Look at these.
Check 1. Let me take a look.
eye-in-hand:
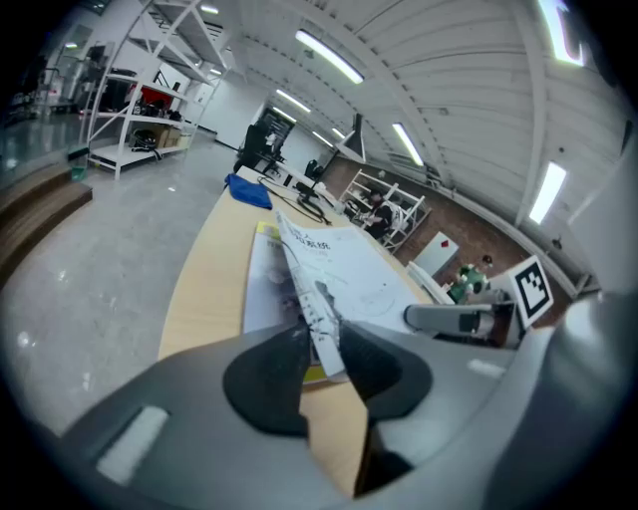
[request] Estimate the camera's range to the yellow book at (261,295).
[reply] In camera coordinates, the yellow book at (261,295) has a depth of 16 centimeters.
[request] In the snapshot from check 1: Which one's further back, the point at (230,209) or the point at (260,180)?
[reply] Checking the point at (230,209) against the point at (260,180), the farther from the camera turns out to be the point at (260,180).
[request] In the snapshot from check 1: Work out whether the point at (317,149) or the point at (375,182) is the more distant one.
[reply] From the camera's viewpoint, the farther of the point at (317,149) and the point at (375,182) is the point at (317,149).
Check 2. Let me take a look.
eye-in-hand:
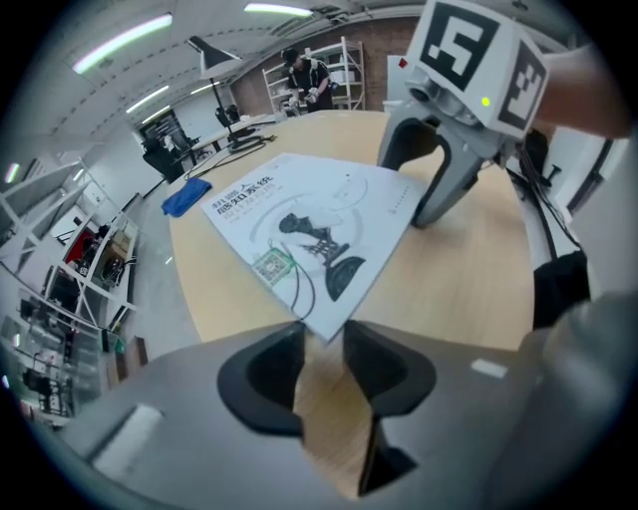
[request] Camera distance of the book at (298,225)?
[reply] Measured from the camera, the book at (298,225) is 13 centimeters away.
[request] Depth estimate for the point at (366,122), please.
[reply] Looking through the camera, the point at (366,122) is about 46 centimeters away.
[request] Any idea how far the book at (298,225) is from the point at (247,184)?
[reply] The segment joining the book at (298,225) and the point at (247,184) has a length of 13 centimeters.
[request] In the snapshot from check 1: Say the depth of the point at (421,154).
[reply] The z-distance from the camera to the point at (421,154) is 297 centimeters.
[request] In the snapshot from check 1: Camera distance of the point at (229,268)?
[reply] From the look of it, the point at (229,268) is 17 centimeters from the camera.
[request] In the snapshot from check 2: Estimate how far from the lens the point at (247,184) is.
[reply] The depth at the point at (247,184) is 20 centimeters.
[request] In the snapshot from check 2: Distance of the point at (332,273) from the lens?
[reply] From the look of it, the point at (332,273) is 11 centimeters from the camera.
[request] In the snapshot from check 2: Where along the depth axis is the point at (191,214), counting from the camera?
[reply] The point at (191,214) has a depth from the camera of 24 centimeters.
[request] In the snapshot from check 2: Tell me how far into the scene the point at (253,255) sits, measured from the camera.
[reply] Along the camera's viewing axis, the point at (253,255) is 12 centimeters out.
